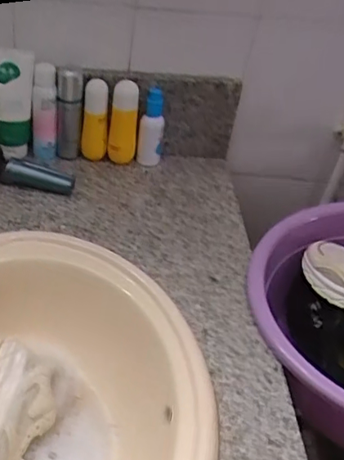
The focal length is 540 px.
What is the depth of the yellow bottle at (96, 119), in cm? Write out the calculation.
Opposite edges: (97, 78), (92, 161)
Physical span ~ 14.6 cm
Apparent span = sqrt((97 - 92)**2 + (161 - 78)**2) = 83 px
Distance from the camera = focal length * physical span / apparent span = 540 * 14.6 / 83 = 95.0 cm
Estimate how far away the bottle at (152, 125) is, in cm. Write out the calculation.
Opposite edges: (156, 86), (146, 166)
Physical span ~ 14.6 cm
Apparent span = sqrt((156 - 146)**2 + (166 - 86)**2) = 81 px
Distance from the camera = focal length * physical span / apparent span = 540 * 14.6 / 81 = 97.3 cm
